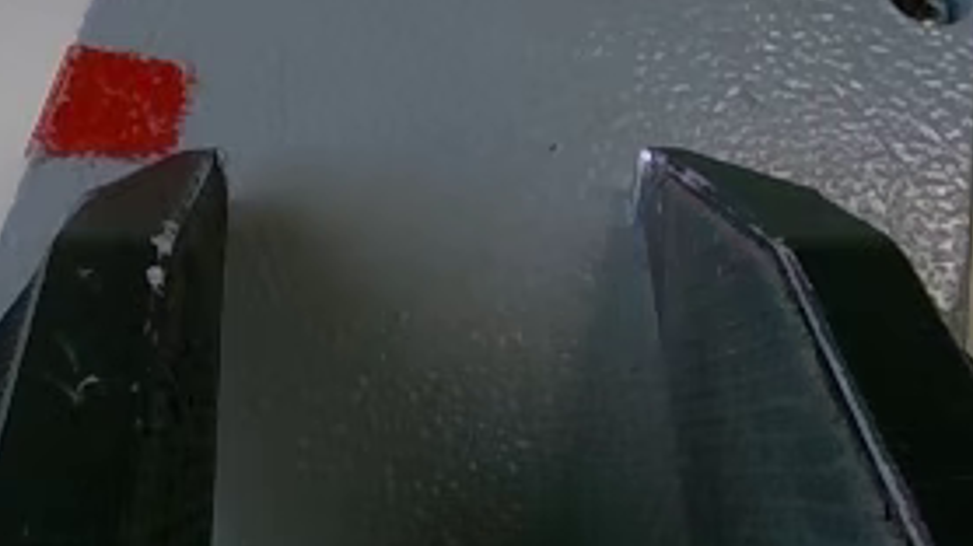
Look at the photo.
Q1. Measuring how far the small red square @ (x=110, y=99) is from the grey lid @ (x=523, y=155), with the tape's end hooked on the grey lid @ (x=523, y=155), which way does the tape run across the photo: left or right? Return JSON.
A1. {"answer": "left"}

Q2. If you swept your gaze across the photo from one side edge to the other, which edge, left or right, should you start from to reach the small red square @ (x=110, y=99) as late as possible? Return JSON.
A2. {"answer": "right"}

